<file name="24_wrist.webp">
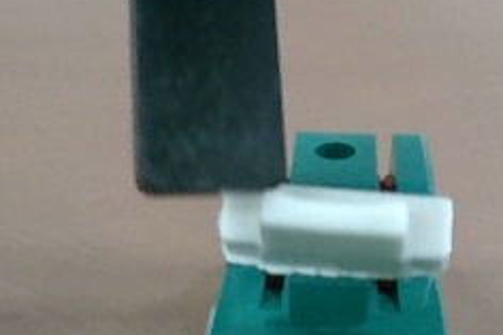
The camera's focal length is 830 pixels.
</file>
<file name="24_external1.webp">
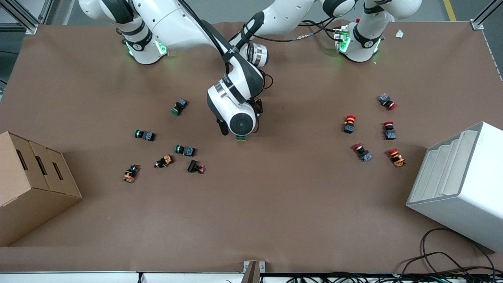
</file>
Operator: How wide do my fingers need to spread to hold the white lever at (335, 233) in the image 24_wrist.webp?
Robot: 14 millimeters.
